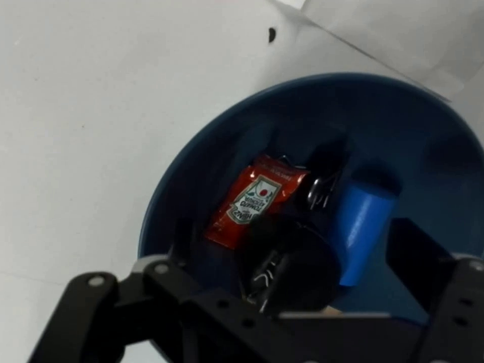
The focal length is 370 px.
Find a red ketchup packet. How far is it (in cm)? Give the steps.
Position in the image: (252, 201)
Endpoints: (210, 240), (286, 164)
Size in pixels = sqrt((286 - 210)**2 + (240 - 164)**2) = 107 px
Physical size ~ 6.4 cm
Depth = focal length * physical size / size in pixels = 370 * 6.4 / 107 = 22.1 cm
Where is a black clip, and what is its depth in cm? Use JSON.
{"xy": [320, 190], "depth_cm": 21.1}
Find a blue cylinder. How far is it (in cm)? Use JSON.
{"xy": [361, 227], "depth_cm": 20.9}
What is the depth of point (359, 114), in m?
0.195
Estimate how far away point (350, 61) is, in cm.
20.7
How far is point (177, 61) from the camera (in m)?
0.194
